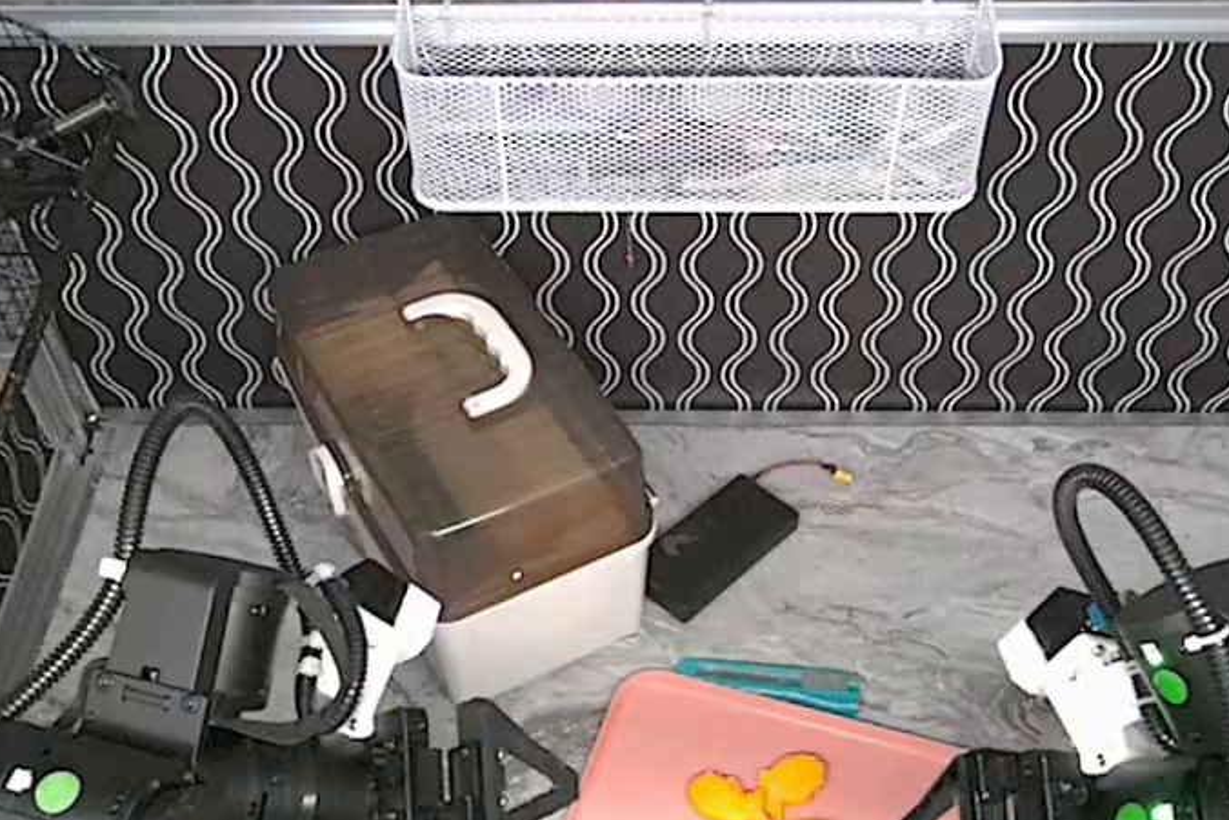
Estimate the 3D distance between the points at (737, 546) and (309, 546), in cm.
35.6
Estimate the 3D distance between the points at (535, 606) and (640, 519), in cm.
10.2
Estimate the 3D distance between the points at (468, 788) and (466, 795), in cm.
0.3
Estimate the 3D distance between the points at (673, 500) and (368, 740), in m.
0.584
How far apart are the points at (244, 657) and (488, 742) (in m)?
0.113
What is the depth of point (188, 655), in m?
0.529
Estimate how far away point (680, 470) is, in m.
1.197
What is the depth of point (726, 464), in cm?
119.5
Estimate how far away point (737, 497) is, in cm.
114.7
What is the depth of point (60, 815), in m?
0.471
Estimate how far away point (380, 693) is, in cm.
62.7
